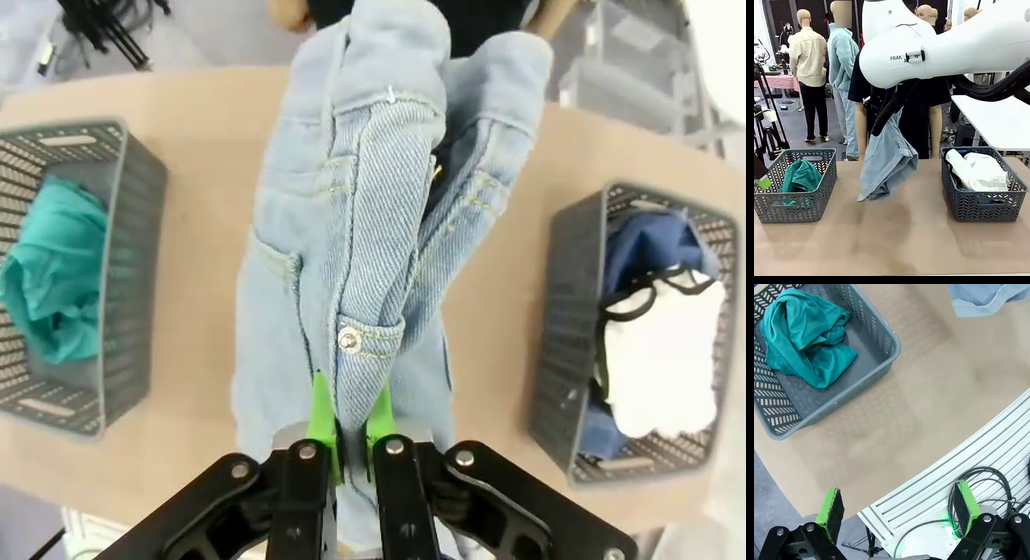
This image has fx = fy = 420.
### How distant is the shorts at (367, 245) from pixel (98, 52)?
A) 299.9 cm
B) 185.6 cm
B

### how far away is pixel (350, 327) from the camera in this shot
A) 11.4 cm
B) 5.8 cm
A

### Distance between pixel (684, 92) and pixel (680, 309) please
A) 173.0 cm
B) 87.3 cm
A

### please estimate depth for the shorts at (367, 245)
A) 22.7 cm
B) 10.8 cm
B

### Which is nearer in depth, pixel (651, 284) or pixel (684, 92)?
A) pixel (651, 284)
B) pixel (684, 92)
A

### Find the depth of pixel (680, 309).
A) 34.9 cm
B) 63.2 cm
A

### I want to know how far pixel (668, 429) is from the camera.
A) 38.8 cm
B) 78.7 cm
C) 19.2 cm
A

